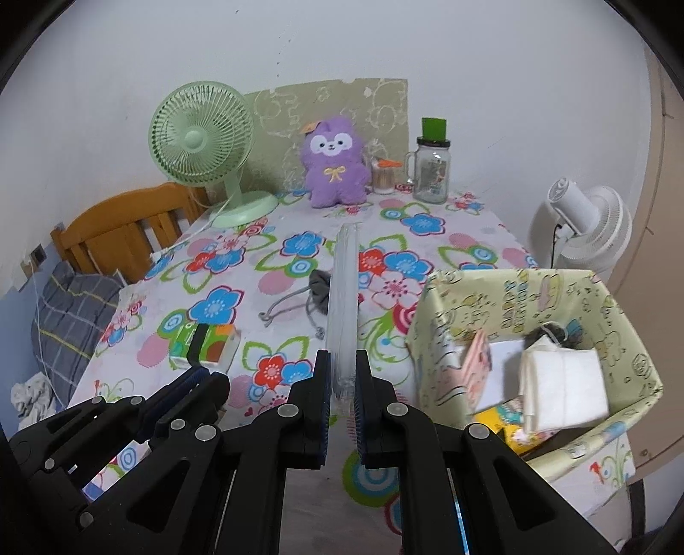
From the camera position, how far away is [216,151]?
39.3 cm

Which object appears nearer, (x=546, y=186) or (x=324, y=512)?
(x=324, y=512)

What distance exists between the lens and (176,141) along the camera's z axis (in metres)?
0.357

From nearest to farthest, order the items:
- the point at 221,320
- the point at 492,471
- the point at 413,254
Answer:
the point at 492,471 < the point at 221,320 < the point at 413,254

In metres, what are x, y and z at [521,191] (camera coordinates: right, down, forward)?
(0.548, -0.307, 0.616)

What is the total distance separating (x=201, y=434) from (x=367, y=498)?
6.32 inches

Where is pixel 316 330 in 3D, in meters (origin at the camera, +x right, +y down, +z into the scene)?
(-0.026, 0.042, 0.292)

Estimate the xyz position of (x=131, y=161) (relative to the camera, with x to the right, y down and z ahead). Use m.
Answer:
(-0.661, -0.416, 0.556)

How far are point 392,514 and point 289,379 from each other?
160 millimetres

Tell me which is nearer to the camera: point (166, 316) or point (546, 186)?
point (166, 316)

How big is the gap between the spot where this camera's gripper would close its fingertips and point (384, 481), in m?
0.121

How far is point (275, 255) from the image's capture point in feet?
1.380

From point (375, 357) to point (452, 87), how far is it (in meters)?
0.651

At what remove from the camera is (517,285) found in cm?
18.9

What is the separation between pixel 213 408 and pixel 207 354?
150mm

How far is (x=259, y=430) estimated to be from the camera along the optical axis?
0.226 feet

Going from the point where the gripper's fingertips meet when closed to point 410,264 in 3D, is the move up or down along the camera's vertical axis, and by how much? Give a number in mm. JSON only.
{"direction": "up", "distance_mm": 76}

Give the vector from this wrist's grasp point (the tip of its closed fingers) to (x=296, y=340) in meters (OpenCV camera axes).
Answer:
(-0.049, 0.015, 0.154)

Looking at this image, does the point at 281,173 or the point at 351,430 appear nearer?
the point at 351,430

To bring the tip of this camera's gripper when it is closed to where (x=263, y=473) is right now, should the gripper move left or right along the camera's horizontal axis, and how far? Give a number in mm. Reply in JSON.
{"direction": "left", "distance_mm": 20}

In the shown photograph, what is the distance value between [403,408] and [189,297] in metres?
0.376

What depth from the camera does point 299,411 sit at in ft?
0.257

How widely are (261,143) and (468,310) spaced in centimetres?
62.8

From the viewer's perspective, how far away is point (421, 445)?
0.204 ft

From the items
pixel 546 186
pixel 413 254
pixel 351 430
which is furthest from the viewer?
pixel 546 186

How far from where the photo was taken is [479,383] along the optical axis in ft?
0.635

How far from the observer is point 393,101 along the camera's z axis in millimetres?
502
